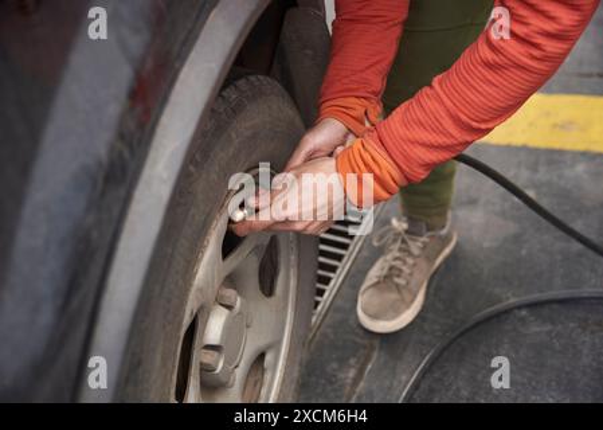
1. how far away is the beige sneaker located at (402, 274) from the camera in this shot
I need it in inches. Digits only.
88.9
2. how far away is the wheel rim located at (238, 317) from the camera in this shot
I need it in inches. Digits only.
67.5
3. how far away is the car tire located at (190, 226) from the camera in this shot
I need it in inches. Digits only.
58.0
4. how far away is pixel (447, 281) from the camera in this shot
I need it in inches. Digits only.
90.2
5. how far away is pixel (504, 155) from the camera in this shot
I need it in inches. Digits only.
100.1
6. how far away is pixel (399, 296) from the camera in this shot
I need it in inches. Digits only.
87.8
